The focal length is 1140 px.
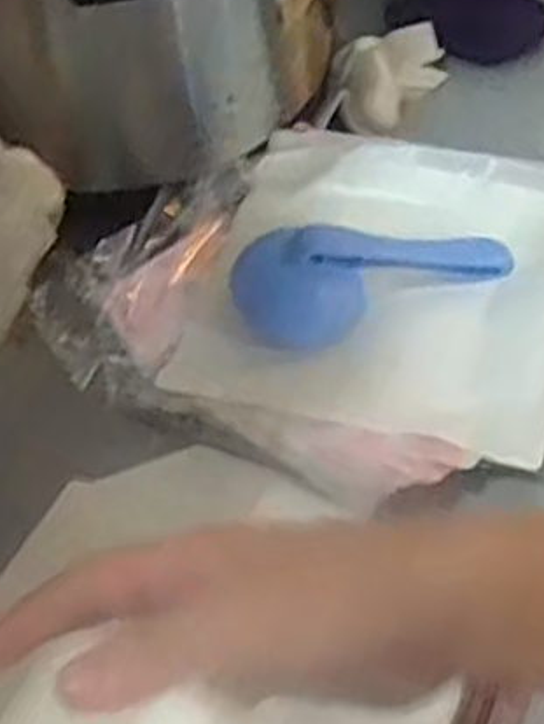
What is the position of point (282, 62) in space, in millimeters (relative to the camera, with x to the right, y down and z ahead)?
(8, -237, 890)

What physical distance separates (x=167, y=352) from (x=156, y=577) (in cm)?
43.2

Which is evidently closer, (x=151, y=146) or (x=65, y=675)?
(x=65, y=675)

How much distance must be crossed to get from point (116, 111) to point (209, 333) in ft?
0.603

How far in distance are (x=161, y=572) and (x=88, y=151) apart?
572 millimetres

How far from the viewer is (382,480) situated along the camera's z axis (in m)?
0.737

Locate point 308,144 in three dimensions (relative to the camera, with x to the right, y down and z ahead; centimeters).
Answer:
(2.9, -17.1, 88.6)

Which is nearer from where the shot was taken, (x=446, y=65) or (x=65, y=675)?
(x=65, y=675)

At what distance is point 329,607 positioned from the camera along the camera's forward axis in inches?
14.37

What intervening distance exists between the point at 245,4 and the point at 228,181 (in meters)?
0.133

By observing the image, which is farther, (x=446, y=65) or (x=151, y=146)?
(x=446, y=65)

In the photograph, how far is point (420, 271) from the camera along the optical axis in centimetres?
82.2

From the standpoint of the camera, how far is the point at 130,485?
0.768 meters

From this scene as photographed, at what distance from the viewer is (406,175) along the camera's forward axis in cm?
88.1

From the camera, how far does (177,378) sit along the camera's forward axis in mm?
803

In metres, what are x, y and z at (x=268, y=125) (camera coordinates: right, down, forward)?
(-0.003, -0.184, 0.878)

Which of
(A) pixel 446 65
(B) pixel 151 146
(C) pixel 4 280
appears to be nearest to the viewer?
(C) pixel 4 280

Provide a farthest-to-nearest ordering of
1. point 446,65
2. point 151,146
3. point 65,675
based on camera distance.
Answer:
point 446,65
point 151,146
point 65,675

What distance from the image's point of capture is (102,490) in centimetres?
76.4

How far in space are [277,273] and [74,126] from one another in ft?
0.694

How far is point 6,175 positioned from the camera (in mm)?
757

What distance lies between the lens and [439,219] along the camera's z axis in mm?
881

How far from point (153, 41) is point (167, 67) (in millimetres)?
25
